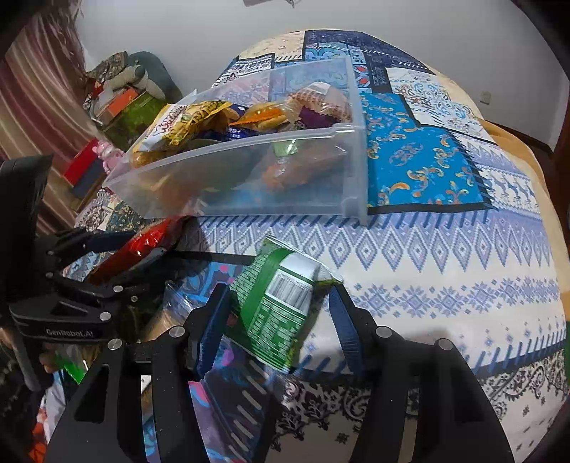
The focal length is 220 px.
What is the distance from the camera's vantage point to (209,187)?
0.153 meters

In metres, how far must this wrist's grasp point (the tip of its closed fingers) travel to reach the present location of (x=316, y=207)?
0.064

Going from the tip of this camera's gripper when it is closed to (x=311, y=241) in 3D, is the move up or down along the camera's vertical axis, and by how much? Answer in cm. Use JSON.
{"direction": "up", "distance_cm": 3.3}

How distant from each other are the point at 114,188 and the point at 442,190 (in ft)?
0.985

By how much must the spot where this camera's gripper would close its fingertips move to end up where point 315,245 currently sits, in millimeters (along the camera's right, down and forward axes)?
(23, -31, 16)

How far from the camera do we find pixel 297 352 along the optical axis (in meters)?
0.109

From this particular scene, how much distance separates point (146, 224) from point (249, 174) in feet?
0.568

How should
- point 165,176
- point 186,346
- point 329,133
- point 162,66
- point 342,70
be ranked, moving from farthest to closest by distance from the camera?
point 162,66 > point 342,70 > point 165,176 > point 329,133 > point 186,346

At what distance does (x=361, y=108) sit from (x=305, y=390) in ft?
0.491

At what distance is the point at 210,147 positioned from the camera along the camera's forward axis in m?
0.119

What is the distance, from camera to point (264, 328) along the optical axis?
0.104 meters

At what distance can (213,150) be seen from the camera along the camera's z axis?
117 mm

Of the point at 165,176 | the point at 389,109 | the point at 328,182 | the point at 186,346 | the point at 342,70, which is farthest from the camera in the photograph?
the point at 389,109

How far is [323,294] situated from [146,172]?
6.13 inches

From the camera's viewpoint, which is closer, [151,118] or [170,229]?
[170,229]

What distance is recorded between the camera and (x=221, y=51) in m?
1.003

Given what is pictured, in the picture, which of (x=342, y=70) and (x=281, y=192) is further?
(x=342, y=70)

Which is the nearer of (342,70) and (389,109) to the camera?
(342,70)

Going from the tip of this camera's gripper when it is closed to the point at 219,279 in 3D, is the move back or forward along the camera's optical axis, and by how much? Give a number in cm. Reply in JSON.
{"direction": "forward", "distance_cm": 2.2}

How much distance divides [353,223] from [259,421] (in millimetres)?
140

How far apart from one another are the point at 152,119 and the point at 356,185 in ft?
5.363

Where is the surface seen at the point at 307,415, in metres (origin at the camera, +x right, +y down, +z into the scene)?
(0.015, 0.094, 0.088)

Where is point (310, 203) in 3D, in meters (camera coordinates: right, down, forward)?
(0.021, -0.022, 0.147)

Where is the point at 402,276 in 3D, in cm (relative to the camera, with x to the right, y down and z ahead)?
(7.4, 2.4, 11.6)

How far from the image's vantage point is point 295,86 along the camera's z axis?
0.206m

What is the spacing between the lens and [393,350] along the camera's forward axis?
6.1cm

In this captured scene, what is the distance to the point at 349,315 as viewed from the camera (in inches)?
3.32
